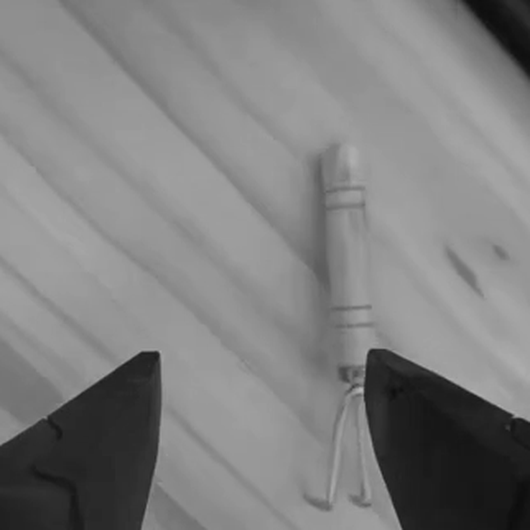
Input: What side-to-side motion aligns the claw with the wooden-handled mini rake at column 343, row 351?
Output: About 4 cm right.
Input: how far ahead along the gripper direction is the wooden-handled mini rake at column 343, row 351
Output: 10 cm ahead.
